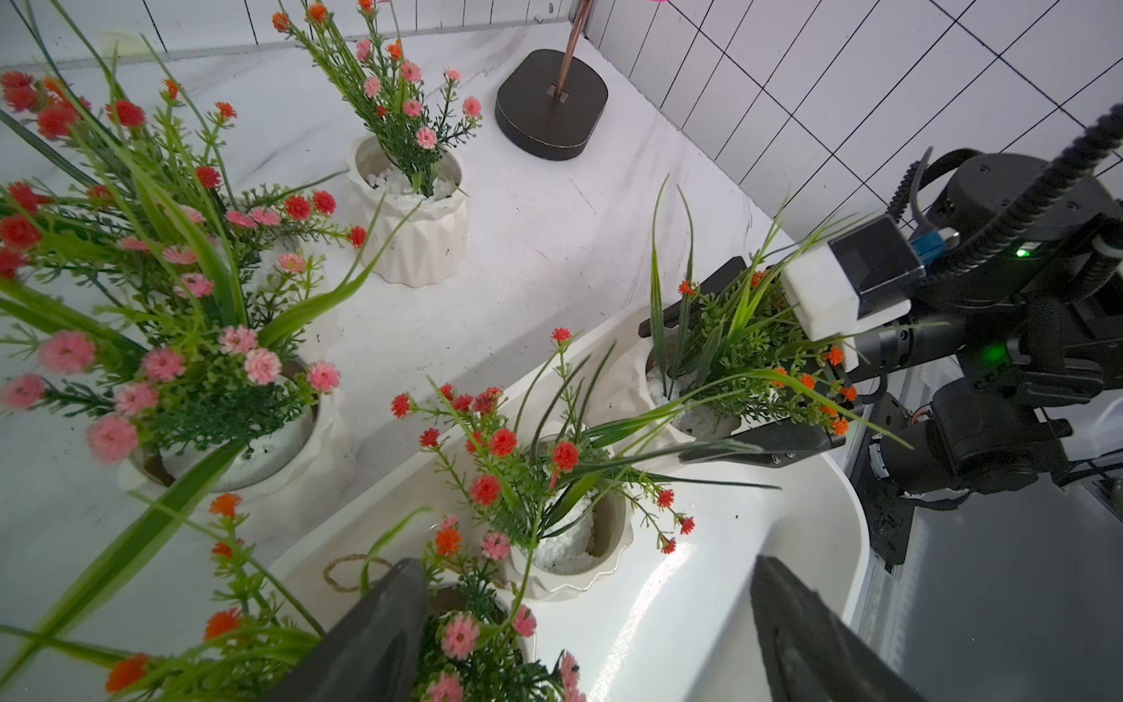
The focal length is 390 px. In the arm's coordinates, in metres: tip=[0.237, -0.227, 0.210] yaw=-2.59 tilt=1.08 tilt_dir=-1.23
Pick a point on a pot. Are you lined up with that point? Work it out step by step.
Pot: at (423, 257)
Going straight down, the gripper lands at: (526, 589)
Error right in the picture ~ -0.073 m
Error up in the picture ~ 0.216 m
Picture right, in the arm's axes = (cos(yaw), sin(yaw)) = (cos(-2.59), sin(-2.59)) = (-0.852, -0.524)
Picture up, in the arm's axes = (-sin(yaw), cos(yaw)) = (0.524, -0.852)
Move = error right * picture right + error up * picture up = -0.073 * (-0.852, -0.524) + 0.216 * (0.524, -0.852) = (0.175, -0.146) m
Target = tip + move = (0.237, -0.227) + (0.175, -0.146) = (0.412, -0.373) m
Length of the move = sqrt(0.175**2 + (-0.146)**2) = 0.228 m
Lined up (within 0.02 m)? 0.228 >= 0.02, so no
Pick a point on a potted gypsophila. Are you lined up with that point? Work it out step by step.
Potted gypsophila: at (403, 164)
Going straight down, the gripper lands at: (526, 589)
Error right in the picture ~ -0.093 m
Error up in the picture ~ 0.240 m
Picture right, in the arm's axes = (cos(yaw), sin(yaw)) = (cos(-2.59), sin(-2.59)) = (-0.852, -0.524)
Picture up, in the arm's axes = (-sin(yaw), cos(yaw)) = (0.524, -0.852)
Move = error right * picture right + error up * picture up = -0.093 * (-0.852, -0.524) + 0.240 * (0.524, -0.852) = (0.205, -0.156) m
Target = tip + move = (0.237, -0.227) + (0.205, -0.156) = (0.442, -0.383) m
Length of the move = sqrt(0.205**2 + (-0.156)**2) = 0.258 m
Lined up (within 0.02 m)? 0.258 >= 0.02, so no
